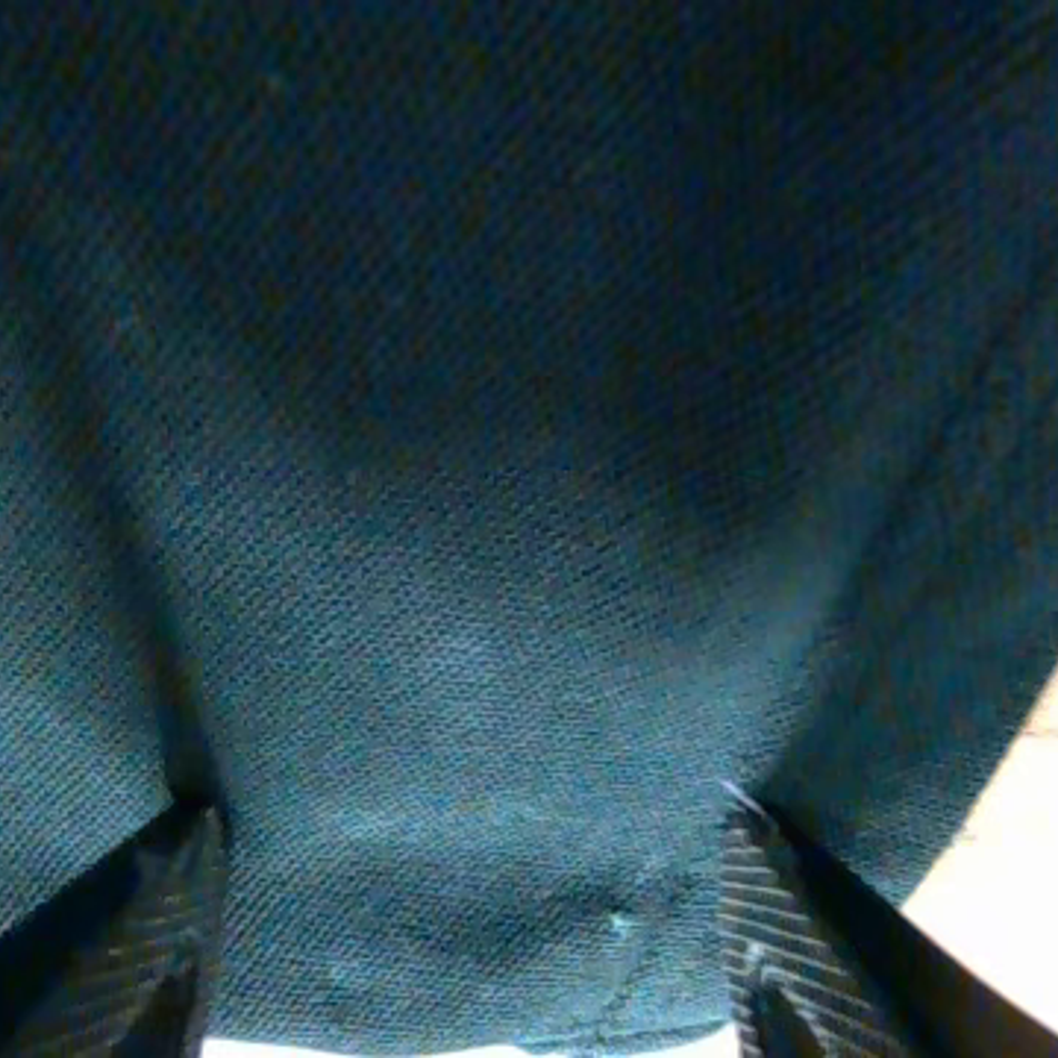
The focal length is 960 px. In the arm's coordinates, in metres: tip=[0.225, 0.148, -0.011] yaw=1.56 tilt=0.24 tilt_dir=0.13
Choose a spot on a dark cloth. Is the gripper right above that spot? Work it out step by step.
Dark cloth: pixel (515, 392)
Where the gripper would land: (474, 863)
Error right in the picture ≈ 0.002 m
Error up in the picture ≈ 0.052 m
Picture right, in the arm's axes = (cos(yaw), sin(yaw)) = (cos(1.56), sin(1.56)) = (0.011, 1.000)
Picture up, in the arm's axes = (-sin(yaw), cos(yaw)) = (-1.000, 0.011)
Move = error right × picture right + error up × picture up = 0.002 × (0.011, 1.000) + 0.052 × (-1.000, 0.011) = (-0.052, 0.003) m
Target = tip + move = (0.225, 0.148) + (-0.052, 0.003) = (0.173, 0.151) m
Distance to move = √((-0.052)² + 0.003²) = 0.052 m
Lined up (within 0.02 m)? 0.052 ≥ 0.02, so no
